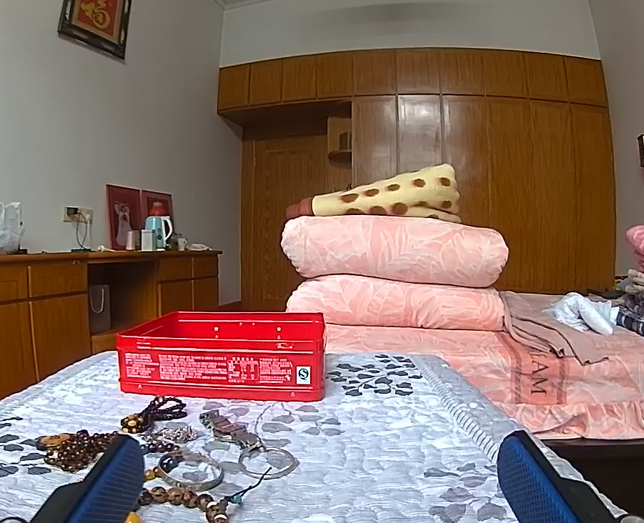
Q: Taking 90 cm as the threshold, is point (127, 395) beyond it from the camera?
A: no
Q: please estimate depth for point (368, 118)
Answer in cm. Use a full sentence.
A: From the lens, point (368, 118) is about 377.4 cm away.
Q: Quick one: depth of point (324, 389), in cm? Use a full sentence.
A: Relative to the camera, point (324, 389) sits at a depth of 51.4 cm.
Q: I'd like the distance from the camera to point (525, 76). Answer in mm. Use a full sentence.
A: Point (525, 76) has a depth from the camera of 3403 mm.
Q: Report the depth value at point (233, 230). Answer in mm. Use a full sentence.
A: The camera sees point (233, 230) at a depth of 4536 mm.
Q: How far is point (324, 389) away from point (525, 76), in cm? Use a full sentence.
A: The distance of point (324, 389) from point (525, 76) is about 388.1 cm.
